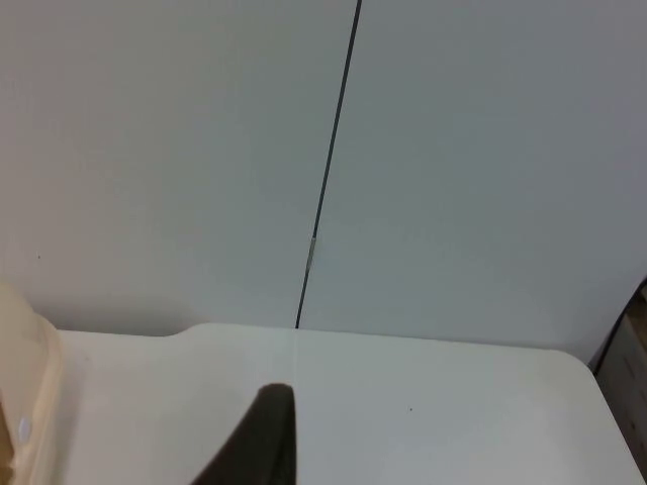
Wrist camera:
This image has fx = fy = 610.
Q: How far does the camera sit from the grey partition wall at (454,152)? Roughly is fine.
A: The depth is 60 centimeters.
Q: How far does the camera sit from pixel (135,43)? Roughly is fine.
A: The depth is 52 centimeters.
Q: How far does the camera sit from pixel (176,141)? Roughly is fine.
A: The depth is 59 centimeters.
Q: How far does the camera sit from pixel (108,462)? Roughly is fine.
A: The depth is 59 centimeters.
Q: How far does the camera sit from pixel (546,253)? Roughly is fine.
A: The depth is 70 centimeters.
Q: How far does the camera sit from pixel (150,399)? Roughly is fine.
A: The depth is 65 centimeters.
